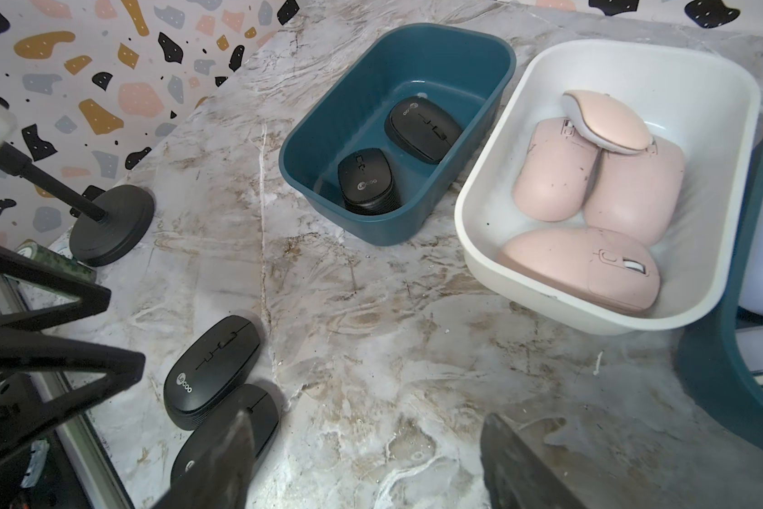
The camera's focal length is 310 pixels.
Hey, could you tell me where the black mouse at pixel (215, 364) sits relative to the gripper camera? Give me x, y, z in centimetres, with the axes defined as x forward, y left, z up. (26.7, 13.3, -8.7)
If the camera's axes are x forward, y left, z up, what are the coordinates of the pink mice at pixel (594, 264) relative to the camera, in centimetres? (22.2, -16.5, -0.4)
